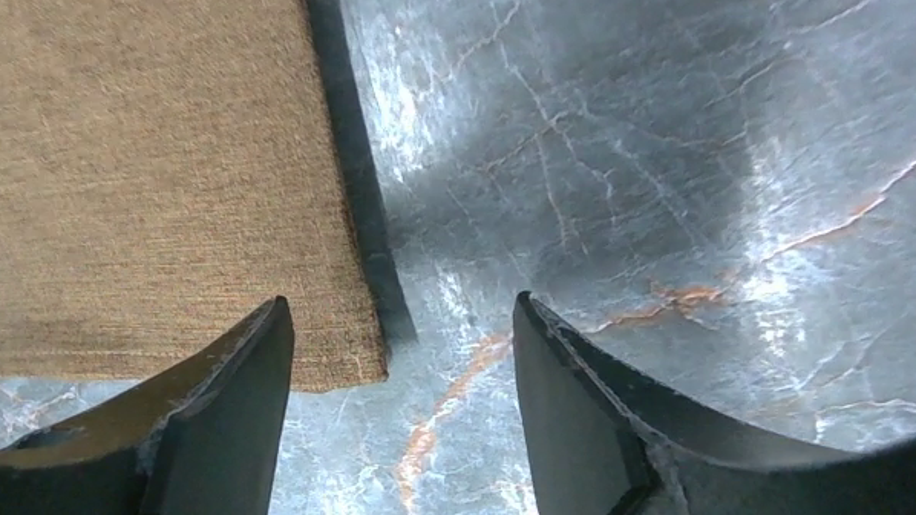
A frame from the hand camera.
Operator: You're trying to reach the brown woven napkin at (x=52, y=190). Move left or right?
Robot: left
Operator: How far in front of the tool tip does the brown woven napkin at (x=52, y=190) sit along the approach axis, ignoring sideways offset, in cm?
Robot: 5.3
